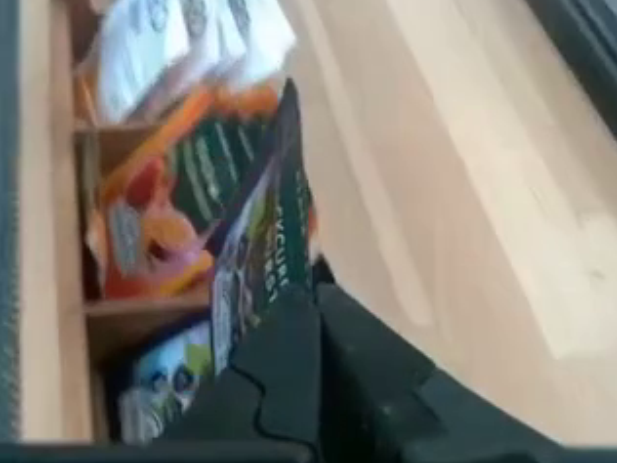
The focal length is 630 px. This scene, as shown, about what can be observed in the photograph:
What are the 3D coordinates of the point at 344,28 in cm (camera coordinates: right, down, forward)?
(2.0, -11.8, 37.5)

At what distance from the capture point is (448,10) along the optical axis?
40.4cm

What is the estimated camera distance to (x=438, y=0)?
409 mm

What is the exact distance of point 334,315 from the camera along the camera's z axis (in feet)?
0.315

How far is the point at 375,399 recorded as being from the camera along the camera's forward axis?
7.2cm

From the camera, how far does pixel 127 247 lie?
0.235m

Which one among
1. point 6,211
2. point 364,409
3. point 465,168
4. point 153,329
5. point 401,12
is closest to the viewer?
point 364,409

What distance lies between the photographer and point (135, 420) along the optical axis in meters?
0.194

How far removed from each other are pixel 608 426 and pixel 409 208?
0.124 meters

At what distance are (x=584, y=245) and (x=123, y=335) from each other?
8.99 inches

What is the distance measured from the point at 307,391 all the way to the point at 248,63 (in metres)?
0.181

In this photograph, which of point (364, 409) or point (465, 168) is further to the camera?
point (465, 168)

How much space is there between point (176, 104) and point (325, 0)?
7.24 inches

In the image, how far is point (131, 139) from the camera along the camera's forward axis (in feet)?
0.793

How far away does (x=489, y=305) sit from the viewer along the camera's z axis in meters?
0.292

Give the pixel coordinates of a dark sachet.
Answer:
(266, 247)

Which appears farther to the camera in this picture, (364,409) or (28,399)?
(28,399)

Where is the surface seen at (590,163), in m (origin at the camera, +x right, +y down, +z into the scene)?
(0.149, -0.037, 0.356)
